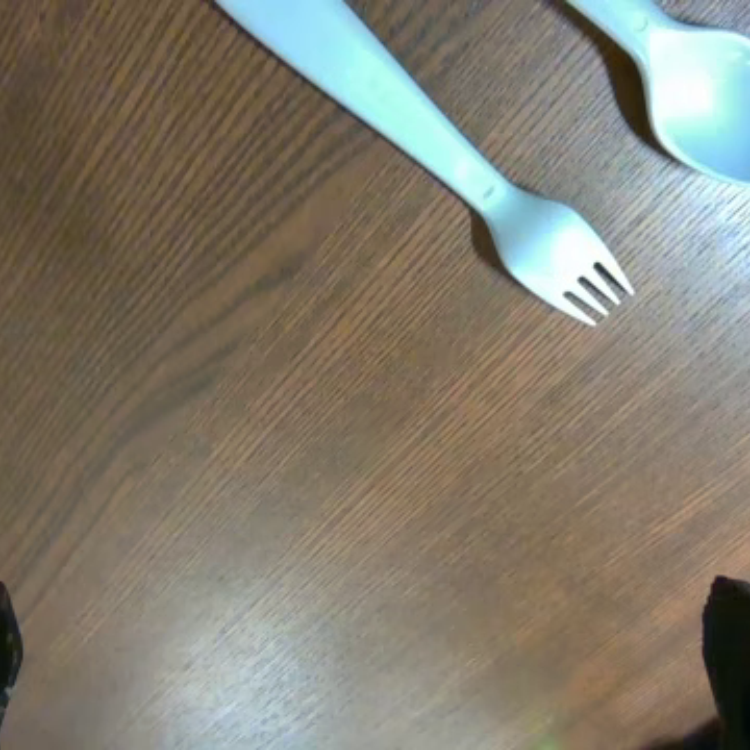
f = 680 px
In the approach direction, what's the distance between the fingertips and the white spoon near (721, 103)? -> 12.8 centimetres
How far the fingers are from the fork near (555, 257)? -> 14.4 centimetres
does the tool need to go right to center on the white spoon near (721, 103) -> yes
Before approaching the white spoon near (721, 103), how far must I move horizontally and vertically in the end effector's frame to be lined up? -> 10.4 centimetres to the right / 6.2 centimetres up
